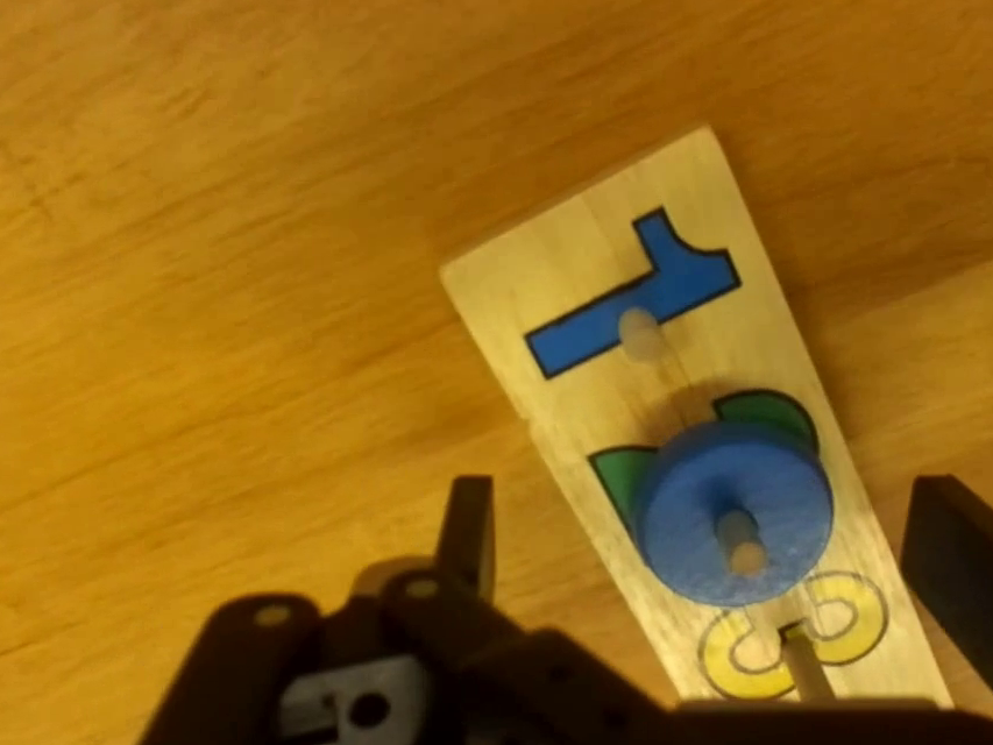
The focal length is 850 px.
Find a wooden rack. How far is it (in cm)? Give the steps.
Location: (759, 356)
Edges: (588, 534), (833, 411)
Span in pixels = sqrt((833 - 588)**2 + (534 - 411)**2) = 274 px
Real span ~ 5.6 cm
Distance from the camera = focal length * real span / span in pixels = 850 * 5.6 / 274 = 17.4 cm
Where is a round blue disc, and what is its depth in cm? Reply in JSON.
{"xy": [687, 531], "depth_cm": 16.3}
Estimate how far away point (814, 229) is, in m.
0.163
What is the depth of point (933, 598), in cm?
15.4
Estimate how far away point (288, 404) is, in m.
0.173
